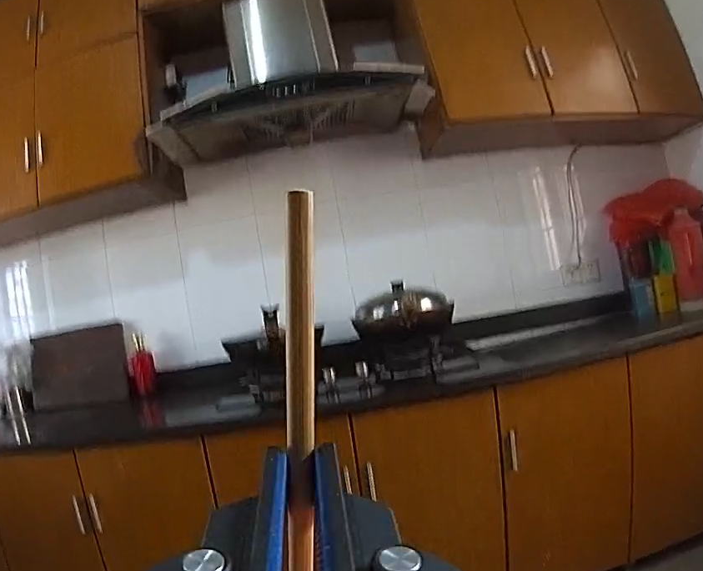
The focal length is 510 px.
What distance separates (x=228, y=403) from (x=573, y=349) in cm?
96.1

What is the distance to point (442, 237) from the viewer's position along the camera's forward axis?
5.918ft

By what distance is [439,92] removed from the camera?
4.868 ft

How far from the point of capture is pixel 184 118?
1.36 meters

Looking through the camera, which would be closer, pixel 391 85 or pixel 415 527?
pixel 415 527

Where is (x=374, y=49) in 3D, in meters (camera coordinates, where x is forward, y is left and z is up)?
(1.846, -0.102, 0.913)

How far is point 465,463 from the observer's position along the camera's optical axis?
121.5 centimetres

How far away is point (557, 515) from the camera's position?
1222 millimetres

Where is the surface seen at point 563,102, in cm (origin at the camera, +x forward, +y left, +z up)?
(149.1, -68.8, 59.4)

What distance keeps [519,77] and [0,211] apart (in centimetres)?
172.2

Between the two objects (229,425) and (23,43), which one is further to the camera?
(23,43)

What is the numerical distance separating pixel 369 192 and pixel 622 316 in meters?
1.03

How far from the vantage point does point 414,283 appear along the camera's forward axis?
5.857 ft

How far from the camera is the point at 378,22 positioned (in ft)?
6.07

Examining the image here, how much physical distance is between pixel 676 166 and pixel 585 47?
694mm

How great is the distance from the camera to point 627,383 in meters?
1.24
